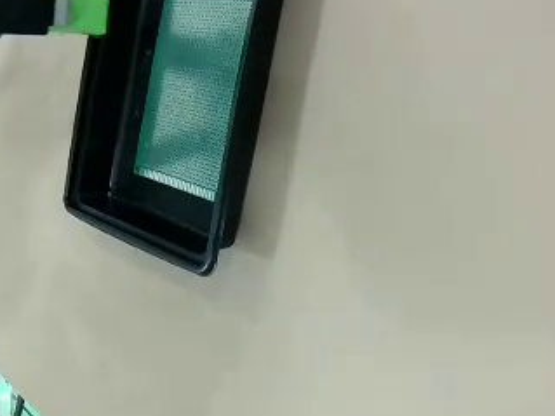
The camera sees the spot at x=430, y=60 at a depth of 26.5 centimetres.
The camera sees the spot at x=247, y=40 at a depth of 29.2 centimetres.
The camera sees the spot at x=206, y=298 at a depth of 35.2 centimetres.
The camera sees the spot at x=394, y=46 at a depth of 27.7 centimetres.
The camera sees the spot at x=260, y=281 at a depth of 32.6 centimetres.
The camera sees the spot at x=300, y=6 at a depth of 31.0 centimetres.
